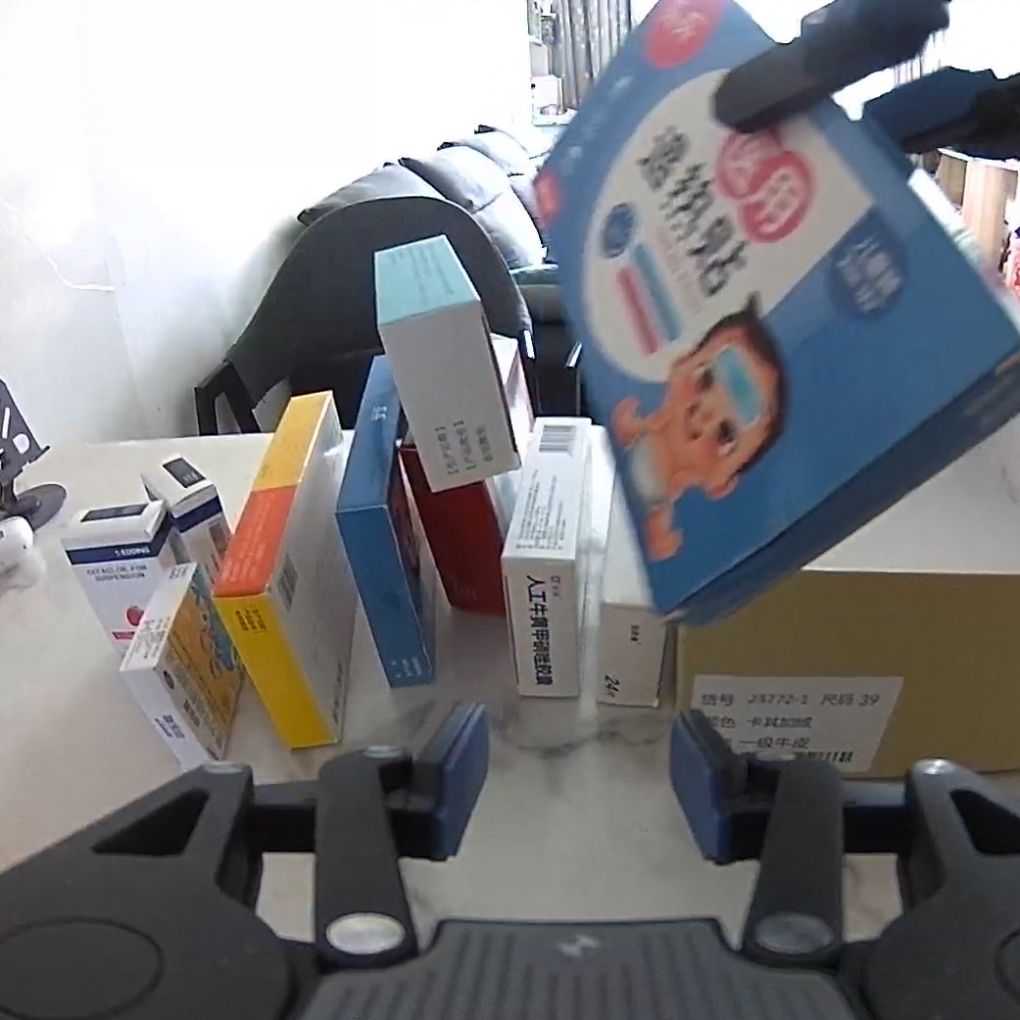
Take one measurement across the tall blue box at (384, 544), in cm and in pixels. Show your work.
True size ~ 14.0 cm
Endpoints: (358, 412), (412, 685)
Apparent size = sqrt((412 - 358)**2 + (685 - 412)**2) = 278 px
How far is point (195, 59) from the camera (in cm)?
83.1
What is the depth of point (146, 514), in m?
0.33
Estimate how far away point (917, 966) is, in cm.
5.2
